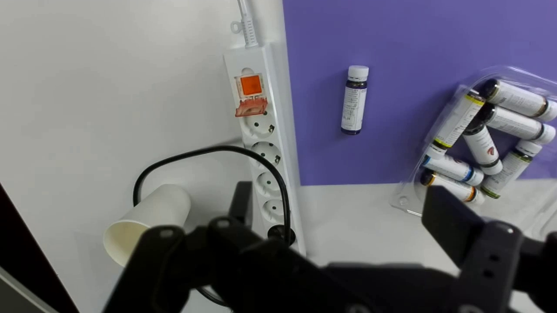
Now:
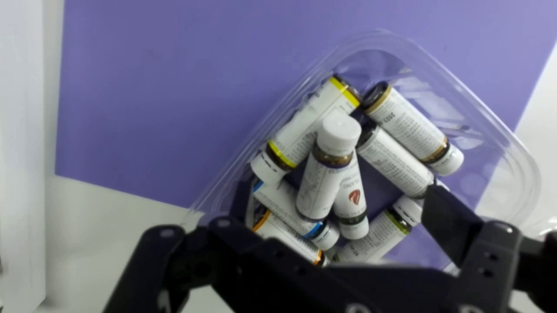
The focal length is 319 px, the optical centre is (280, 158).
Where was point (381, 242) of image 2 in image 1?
[513, 171]
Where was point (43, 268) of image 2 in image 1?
[302, 236]
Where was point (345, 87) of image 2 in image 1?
[473, 97]
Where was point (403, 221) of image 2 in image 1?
[525, 155]
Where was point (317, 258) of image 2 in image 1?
[471, 190]
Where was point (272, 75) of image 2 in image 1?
[416, 95]
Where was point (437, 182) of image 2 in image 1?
[544, 126]
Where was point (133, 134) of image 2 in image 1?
[339, 152]
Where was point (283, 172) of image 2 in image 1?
[445, 150]
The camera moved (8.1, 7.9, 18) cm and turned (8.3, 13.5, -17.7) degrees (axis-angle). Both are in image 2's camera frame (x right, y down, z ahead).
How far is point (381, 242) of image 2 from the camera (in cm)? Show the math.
Match in image 1: (513, 171)
Lens distortion: small
Corrected for the turn = (513, 171) rotated by (-8.3, -13.5, 17.7) degrees = (399, 266)
Parallax in y = 266 - 242 = 24 px
Pixels from centre = 266 - 158 = 108 px
Depth = (focal length · move down - pixels from centre · move ahead) / parallax = (319 · 7.9 - 108 · 18) / 24 = (2520.1 - 1944) / 24 = 576.1 / 24 = 24.0 cm
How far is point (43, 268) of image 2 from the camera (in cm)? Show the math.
Match in image 1: (302, 236)
Lens distortion: small
Corrected for the turn = (302, 236) rotated by (-8.3, -13.5, 17.7) degrees = (192, 280)
Parallax in x = 192 - 43 = 149 px
Pixels from centre = 192 - 280 = -88 px
Depth = (focal length · move right - pixels from centre · move ahead) / parallax = (319 · 8.1 - (-88) · 18) / 149 = (2583.9 - (-1584)) / 149 = 4167.9 / 149 = 28.0 cm
